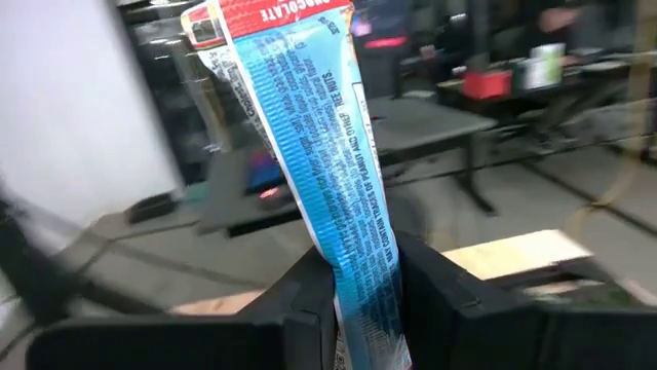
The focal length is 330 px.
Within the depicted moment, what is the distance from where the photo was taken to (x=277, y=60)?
6.9 cm

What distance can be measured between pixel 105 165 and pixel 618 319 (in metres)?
3.69

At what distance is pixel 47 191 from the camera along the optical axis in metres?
2.76

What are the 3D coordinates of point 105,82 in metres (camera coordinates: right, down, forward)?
(-1.961, -0.882, 2.798)

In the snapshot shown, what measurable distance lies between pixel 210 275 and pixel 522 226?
199.5cm

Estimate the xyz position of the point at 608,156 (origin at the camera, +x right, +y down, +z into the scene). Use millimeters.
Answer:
(2203, -238, 2643)

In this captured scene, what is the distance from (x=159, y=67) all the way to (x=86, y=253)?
1.74m

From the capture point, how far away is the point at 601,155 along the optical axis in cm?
268.2

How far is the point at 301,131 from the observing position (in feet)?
0.24

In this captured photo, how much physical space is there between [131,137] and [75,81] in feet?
1.95

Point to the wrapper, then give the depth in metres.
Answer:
(358, 242), 0.080 metres

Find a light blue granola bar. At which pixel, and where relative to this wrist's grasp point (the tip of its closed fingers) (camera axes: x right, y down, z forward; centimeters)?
(309, 123), offset (-1.6, -3.2, -3.7)

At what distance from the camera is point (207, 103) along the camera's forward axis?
10.736 ft

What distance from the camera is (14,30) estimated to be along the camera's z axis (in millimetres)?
2417

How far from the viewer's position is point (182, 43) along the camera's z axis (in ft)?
9.90

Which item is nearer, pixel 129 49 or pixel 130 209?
pixel 129 49

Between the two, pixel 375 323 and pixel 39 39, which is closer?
pixel 375 323

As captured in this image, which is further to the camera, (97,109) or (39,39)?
(97,109)

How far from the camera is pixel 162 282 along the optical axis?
2.21 metres
